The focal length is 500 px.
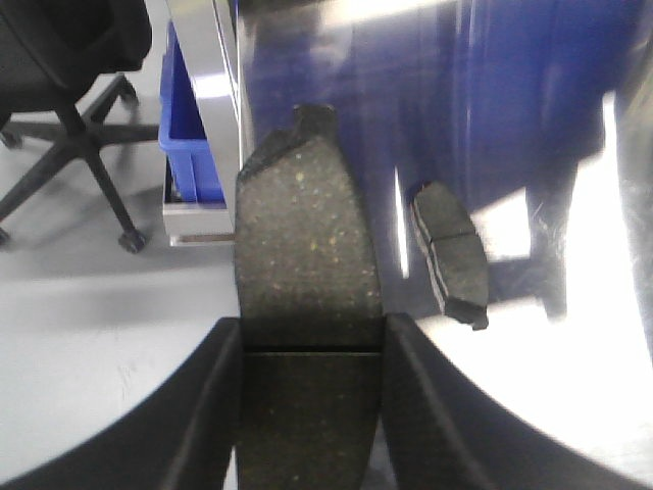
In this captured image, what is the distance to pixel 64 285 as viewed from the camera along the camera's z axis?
123.4cm

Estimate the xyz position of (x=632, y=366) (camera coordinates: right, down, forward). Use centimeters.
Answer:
(18.8, 8.4, 29.6)

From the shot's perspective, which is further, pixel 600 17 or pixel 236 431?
pixel 600 17

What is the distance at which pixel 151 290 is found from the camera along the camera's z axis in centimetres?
122.1

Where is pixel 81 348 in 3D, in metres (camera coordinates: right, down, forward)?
(-0.515, 0.279, 1.141)

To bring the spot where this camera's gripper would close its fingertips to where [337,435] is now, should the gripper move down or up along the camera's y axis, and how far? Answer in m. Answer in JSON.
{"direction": "down", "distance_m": 0.020}

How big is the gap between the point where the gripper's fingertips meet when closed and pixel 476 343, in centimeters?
21.9

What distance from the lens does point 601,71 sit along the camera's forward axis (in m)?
0.45

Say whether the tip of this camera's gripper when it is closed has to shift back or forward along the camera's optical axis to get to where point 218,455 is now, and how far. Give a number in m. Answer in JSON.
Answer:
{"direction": "back", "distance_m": 0.031}

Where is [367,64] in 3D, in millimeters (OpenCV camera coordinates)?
(53, -148, 470)

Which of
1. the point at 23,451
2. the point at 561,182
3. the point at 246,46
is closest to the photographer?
the point at 561,182

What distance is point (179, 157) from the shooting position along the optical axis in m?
0.82

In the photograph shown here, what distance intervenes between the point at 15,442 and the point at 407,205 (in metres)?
1.04

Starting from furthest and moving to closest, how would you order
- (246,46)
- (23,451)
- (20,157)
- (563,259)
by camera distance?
(20,157) → (23,451) → (246,46) → (563,259)

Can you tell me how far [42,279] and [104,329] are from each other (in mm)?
227

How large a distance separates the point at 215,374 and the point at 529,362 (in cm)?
26.3

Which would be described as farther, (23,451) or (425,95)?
(23,451)

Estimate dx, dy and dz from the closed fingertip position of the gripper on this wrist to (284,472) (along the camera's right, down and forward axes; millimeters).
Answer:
(-7, 29, 1)

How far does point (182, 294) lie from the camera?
3.983ft

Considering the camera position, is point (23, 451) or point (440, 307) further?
point (23, 451)

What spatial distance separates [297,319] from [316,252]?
1.6 centimetres

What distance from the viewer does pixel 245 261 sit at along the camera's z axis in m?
0.12

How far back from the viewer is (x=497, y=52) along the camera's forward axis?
0.47 m

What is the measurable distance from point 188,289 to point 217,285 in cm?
7.1

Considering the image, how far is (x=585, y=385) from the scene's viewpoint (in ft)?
0.96

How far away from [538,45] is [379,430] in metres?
0.46

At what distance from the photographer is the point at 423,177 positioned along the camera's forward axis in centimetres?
39.0
